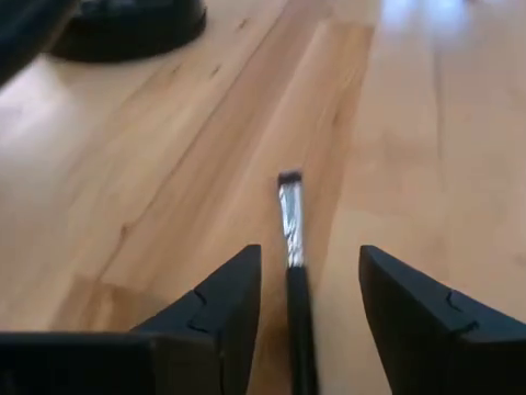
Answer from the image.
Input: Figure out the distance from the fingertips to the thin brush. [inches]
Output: 1.3
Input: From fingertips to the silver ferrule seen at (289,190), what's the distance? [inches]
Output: 2.3
